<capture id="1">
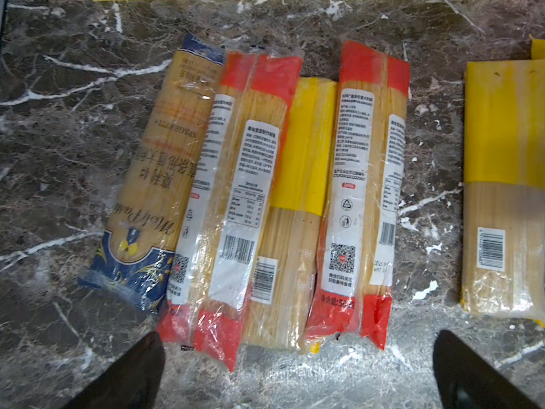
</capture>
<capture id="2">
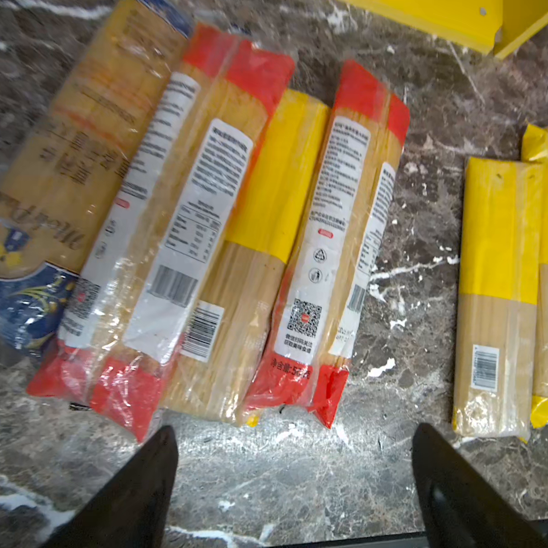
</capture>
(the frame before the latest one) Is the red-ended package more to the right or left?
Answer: Right
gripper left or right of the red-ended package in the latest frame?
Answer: Right
